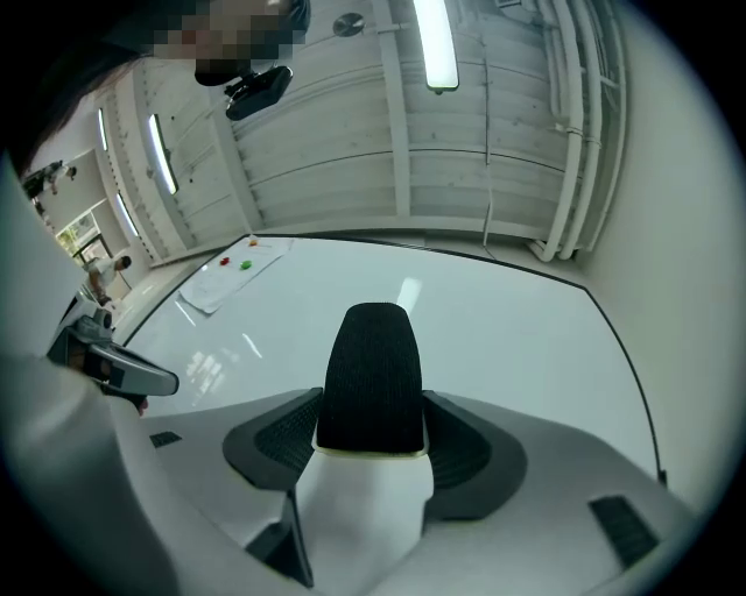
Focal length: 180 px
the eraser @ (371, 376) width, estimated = 6 centimeters
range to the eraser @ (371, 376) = 10 centimeters
